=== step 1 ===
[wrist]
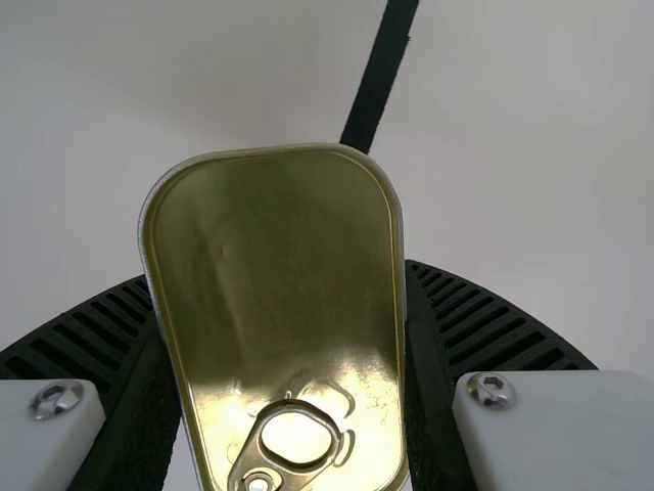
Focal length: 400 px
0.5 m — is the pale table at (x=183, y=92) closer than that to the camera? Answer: Yes
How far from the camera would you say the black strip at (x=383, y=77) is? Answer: Around 0.239 m
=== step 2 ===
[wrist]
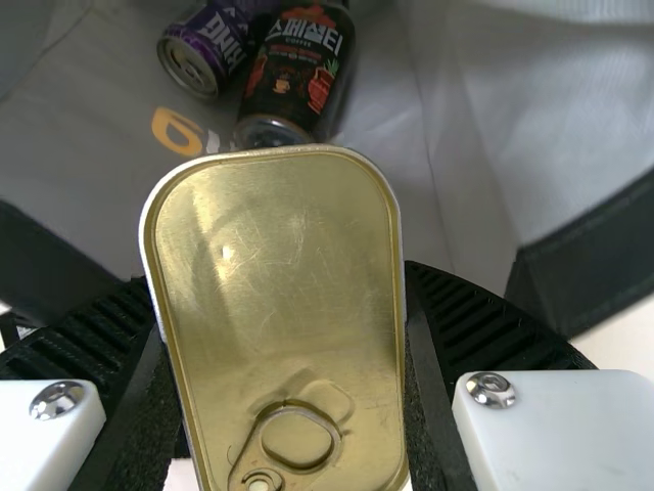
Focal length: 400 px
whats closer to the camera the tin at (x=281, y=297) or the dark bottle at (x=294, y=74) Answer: The tin
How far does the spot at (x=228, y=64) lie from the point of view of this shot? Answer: Around 0.294 m
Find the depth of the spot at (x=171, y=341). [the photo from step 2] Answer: Around 0.088 m
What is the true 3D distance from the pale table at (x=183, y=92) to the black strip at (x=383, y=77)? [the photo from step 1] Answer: Around 0.116 m
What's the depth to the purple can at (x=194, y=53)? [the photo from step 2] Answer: Around 0.282 m
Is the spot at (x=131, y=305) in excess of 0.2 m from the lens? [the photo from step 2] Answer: No
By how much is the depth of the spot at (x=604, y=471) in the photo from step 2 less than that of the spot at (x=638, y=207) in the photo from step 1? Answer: 0.230 m
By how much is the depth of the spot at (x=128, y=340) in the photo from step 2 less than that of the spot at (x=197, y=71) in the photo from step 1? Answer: 0.137 m
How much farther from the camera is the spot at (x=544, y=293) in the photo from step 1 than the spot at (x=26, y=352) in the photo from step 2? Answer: 0.197 m
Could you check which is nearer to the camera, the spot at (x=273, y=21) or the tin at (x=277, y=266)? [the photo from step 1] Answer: The tin at (x=277, y=266)
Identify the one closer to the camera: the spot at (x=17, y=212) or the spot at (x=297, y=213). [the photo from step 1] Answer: The spot at (x=297, y=213)
